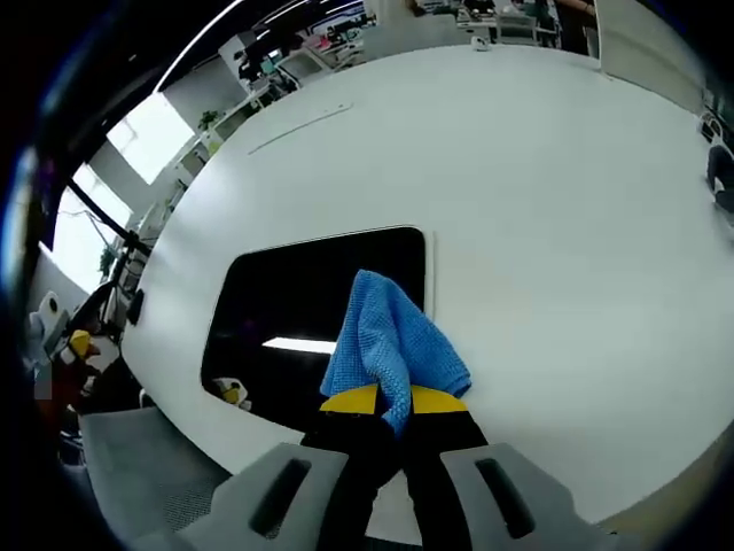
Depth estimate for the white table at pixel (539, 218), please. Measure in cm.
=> 15.2
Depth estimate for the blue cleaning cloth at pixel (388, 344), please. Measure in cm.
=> 10.3
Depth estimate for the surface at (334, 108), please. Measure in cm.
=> 41.0
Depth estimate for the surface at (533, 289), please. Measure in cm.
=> 13.2
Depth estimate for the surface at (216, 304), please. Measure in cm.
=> 23.3
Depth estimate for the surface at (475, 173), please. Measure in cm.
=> 19.4
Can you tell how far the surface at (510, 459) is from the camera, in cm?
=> 4.8
